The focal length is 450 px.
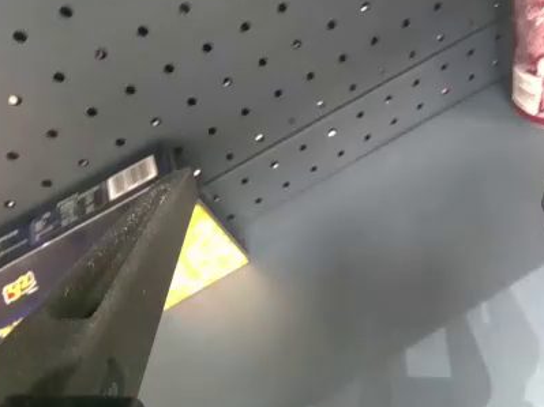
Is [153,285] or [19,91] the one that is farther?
[19,91]

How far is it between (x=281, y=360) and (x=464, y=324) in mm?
116

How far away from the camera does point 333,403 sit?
0.26 metres

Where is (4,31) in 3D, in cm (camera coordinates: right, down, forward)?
(-12.4, -8.0, 23.0)

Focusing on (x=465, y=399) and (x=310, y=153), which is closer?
(x=465, y=399)

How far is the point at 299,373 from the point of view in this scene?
278mm

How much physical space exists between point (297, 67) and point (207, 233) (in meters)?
0.12

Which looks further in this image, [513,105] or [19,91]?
[513,105]

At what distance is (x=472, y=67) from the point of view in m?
0.34

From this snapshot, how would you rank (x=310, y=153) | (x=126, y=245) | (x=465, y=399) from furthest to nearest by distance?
(x=310, y=153)
(x=465, y=399)
(x=126, y=245)

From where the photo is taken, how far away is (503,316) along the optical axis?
249mm

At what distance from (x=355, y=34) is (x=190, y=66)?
0.11 meters

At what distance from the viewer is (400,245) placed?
305 mm

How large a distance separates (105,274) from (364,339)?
8.49 inches

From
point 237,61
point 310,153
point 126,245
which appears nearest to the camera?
point 126,245

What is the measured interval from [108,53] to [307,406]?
0.744 feet

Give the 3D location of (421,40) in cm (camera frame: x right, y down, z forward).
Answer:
(10.8, -11.7, 31.2)

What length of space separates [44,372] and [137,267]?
2.6 centimetres

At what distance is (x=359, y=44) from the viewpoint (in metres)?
0.30

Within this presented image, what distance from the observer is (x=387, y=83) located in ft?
1.07

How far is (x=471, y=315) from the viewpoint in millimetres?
257

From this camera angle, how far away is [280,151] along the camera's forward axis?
33.4cm

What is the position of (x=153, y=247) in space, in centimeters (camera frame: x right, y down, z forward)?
(-2.5, 0.9, 10.1)
